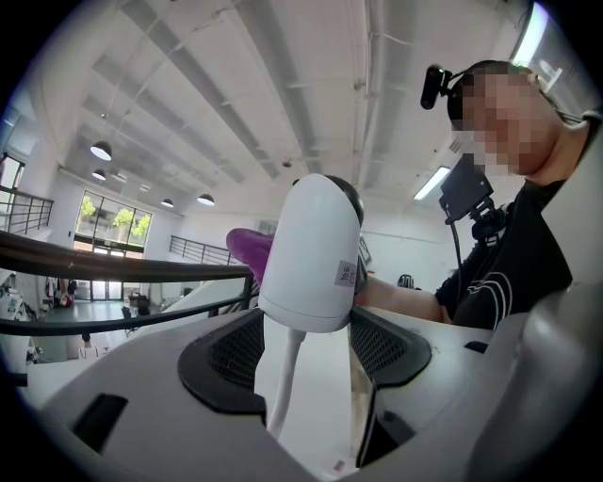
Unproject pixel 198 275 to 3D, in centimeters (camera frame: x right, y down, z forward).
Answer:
(-52.5, 16.9, 58.1)

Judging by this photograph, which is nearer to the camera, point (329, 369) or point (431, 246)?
point (329, 369)

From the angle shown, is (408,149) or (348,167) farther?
(348,167)

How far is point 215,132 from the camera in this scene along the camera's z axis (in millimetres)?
2846

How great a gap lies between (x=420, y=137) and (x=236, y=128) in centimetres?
404.4

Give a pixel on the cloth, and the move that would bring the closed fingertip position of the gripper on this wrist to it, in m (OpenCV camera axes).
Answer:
[248, 249], offset (-0.077, -0.042, 0.049)

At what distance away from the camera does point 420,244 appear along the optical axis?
138.26 inches

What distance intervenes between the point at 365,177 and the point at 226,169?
464.2 centimetres

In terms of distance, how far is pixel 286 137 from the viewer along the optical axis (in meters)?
3.014

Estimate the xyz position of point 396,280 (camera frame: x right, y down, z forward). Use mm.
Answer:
(2445, 1099, 3498)

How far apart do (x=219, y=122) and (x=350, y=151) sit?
321.8 cm

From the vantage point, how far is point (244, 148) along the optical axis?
340.8cm

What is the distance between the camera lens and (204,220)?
563.0cm

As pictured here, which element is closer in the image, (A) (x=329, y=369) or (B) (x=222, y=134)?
(A) (x=329, y=369)

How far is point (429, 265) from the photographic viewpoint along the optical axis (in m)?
3.315

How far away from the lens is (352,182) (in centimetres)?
387.3

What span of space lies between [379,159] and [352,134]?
3.130ft

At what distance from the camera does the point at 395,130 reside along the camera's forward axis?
79.07 inches
